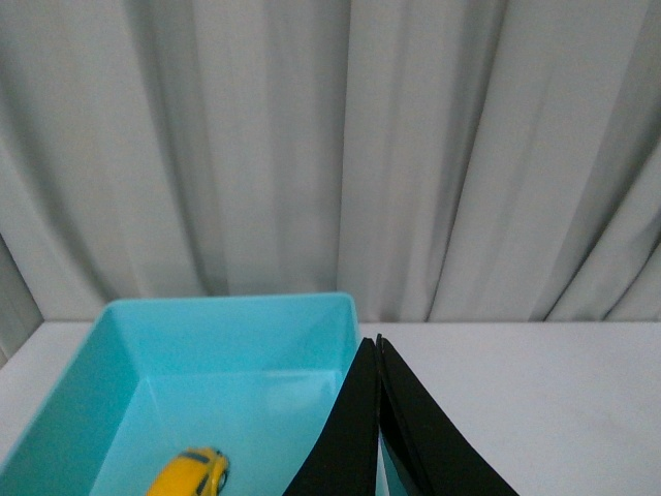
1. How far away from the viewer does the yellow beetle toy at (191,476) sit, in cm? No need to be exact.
31
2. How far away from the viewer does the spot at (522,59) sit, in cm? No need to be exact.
34
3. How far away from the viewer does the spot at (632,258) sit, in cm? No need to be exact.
47
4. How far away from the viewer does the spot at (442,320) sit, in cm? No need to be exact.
53
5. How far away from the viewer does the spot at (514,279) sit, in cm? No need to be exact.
48
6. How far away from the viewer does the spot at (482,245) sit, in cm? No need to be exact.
44
